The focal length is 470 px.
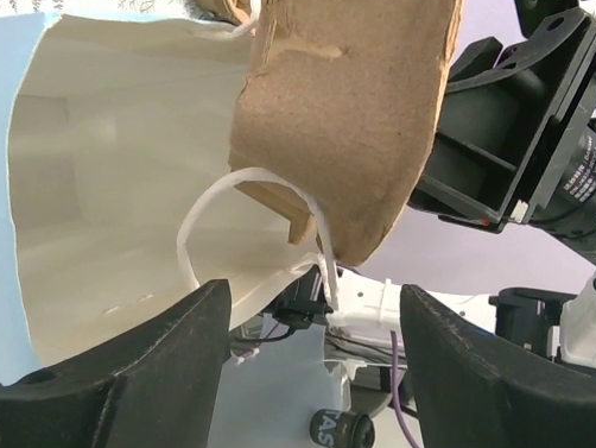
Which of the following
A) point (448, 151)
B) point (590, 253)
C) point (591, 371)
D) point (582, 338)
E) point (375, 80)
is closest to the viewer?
point (375, 80)

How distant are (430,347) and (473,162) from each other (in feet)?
0.401

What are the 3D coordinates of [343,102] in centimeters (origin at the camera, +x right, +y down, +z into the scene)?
(1.1, -2.9, 11.1)

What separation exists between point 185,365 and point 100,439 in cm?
3.8

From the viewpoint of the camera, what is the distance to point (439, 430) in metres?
0.096

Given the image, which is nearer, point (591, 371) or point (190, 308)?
point (190, 308)

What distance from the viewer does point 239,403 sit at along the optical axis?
0.671 meters

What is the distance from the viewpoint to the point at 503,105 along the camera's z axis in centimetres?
20.3

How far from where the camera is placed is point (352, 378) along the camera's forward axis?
1030 millimetres

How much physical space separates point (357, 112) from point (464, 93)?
11.0 cm

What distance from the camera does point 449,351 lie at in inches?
3.51

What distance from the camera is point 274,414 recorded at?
76.2cm

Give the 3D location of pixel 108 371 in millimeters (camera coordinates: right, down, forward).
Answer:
(-31, 24, 77)

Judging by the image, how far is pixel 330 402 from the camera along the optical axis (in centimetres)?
96.6

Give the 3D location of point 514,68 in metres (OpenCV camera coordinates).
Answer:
(0.093, -0.067, 0.196)

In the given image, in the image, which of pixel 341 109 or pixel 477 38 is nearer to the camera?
pixel 341 109

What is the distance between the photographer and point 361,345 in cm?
92.5

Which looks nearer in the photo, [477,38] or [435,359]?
[435,359]

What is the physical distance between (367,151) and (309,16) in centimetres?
3.7

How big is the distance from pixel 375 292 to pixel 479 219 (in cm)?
35.1

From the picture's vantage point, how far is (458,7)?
0.103 metres

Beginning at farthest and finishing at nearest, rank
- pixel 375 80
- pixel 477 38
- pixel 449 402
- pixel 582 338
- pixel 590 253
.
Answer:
pixel 477 38, pixel 582 338, pixel 590 253, pixel 375 80, pixel 449 402

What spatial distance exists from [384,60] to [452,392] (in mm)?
75
